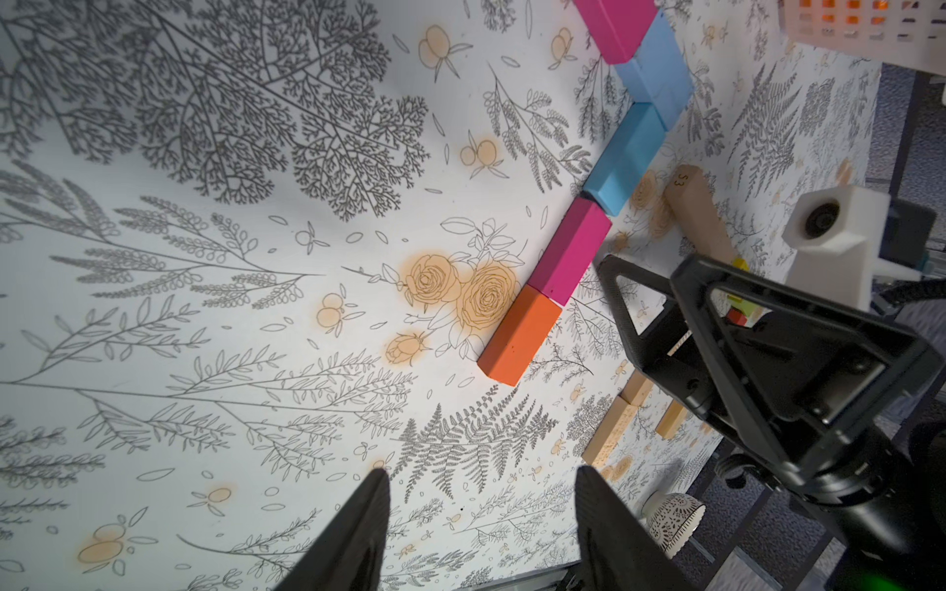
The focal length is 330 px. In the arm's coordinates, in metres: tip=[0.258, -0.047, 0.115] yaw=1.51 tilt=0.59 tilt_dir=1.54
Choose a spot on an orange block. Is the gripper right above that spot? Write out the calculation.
Orange block: pixel (519, 341)
Spot straight below the gripper: (370, 325)
Gap right in the image ≈ 0.085 m
Gap up in the image ≈ -0.031 m
Image right, in the arm's axes = (cos(yaw), sin(yaw)) = (cos(1.51), sin(1.51)) = (0.061, 0.998)
Image up, in the arm's axes = (-sin(yaw), cos(yaw)) = (-0.998, 0.061)
Move = gap right × image right + gap up × image up = 0.085 × (0.061, 0.998) + (-0.031) × (-0.998, 0.061) = (0.036, 0.083) m
Target = tip + move = (0.258, -0.047) + (0.036, 0.083) = (0.294, 0.036) m
Length of the move = √(0.036² + 0.083²) = 0.090 m
Lined up (within 0.02 m)? 0.090 ≥ 0.02, so no
